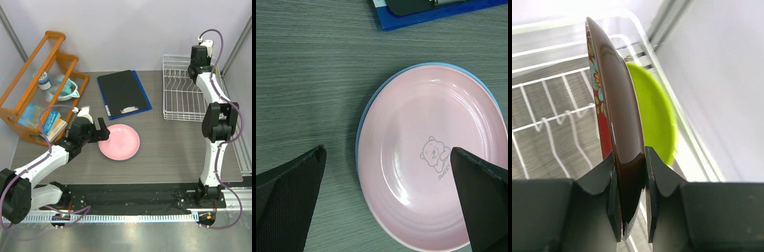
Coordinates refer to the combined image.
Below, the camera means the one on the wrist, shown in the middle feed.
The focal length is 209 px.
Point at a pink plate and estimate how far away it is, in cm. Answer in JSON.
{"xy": [410, 124], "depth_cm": 23.2}
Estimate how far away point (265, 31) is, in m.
0.193
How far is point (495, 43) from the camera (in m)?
0.303
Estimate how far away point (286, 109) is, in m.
0.200
